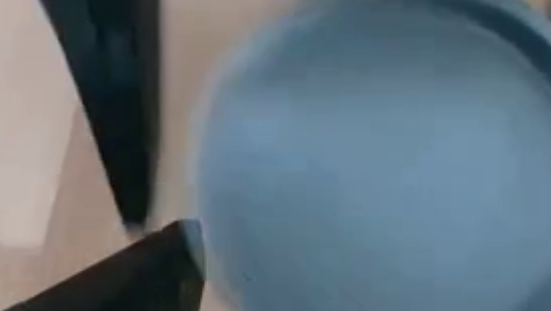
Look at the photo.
Between the surface at (95, 177) and the surface at (429, 37), the one that comes first in depth is the surface at (429, 37).
In camera coordinates, the surface at (447, 65) has a depth of 10.4 centimeters.
Between the surface at (417, 199) and the surface at (49, 243), the one closer to the camera is the surface at (417, 199).
